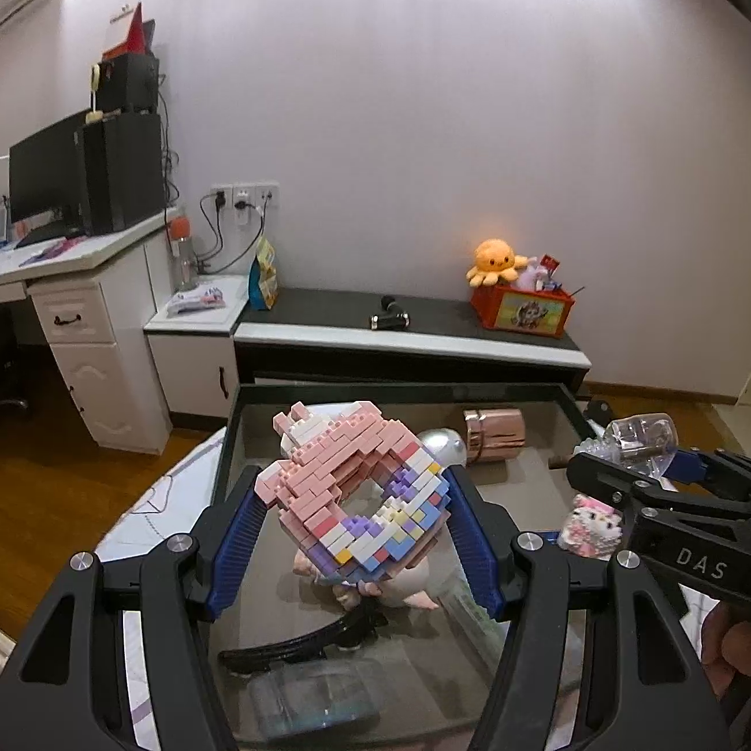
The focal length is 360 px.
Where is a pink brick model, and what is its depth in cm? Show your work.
Location: (331, 454)
Edges: (290, 536), (411, 432)
Apparent span = sqrt((411 - 290)^2 + (536 - 432)^2) = 160 px
True span: about 4.8 cm
Depth = focal length * true span / apparent span = 360 * 4.8 / 160 = 10.8 cm
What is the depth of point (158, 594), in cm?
5.4
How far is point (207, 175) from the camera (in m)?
1.024
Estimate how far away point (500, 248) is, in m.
1.034
